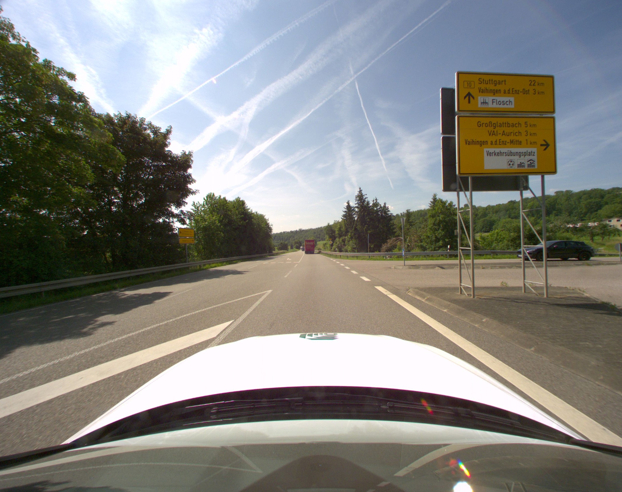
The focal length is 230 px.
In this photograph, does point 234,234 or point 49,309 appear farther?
point 234,234

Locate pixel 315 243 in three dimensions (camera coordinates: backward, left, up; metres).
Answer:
(-62.86, 0.02, 0.29)

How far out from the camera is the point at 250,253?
4513 centimetres

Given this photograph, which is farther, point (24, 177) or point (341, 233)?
point (341, 233)

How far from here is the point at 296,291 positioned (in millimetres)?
7889

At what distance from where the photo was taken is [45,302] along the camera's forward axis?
26.0ft

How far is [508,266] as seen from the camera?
1414cm

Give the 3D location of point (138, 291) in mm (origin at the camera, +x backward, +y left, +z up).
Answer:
(-9393, 7159, -1855)

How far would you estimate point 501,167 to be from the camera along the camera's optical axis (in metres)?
5.93

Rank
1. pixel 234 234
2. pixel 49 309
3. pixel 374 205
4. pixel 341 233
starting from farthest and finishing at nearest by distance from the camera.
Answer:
pixel 341 233 → pixel 374 205 → pixel 234 234 → pixel 49 309

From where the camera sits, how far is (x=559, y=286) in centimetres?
754

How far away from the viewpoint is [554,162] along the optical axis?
6059mm

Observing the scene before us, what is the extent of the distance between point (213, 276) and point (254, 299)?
771cm

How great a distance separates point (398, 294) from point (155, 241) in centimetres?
1719

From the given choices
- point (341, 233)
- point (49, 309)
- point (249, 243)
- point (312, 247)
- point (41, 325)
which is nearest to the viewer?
point (41, 325)

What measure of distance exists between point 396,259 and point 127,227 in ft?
73.6

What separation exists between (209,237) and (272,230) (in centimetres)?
3791

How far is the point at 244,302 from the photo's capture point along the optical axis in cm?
649

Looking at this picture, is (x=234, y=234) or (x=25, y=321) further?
(x=234, y=234)

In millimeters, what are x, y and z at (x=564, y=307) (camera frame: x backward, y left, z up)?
(-4924, -5269, -1312)

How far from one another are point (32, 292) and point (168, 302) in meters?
5.27

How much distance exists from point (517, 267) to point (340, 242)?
149ft

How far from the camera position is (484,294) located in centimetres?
630
